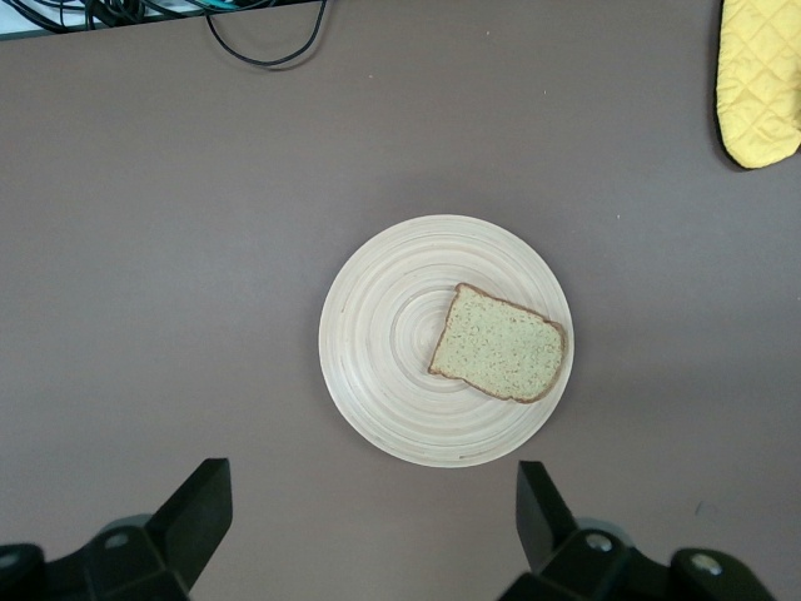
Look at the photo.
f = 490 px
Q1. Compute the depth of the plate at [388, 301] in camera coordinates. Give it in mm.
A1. Around 604 mm.

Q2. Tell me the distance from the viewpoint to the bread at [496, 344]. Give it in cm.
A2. About 57.4 cm.

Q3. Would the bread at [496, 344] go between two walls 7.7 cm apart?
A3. no

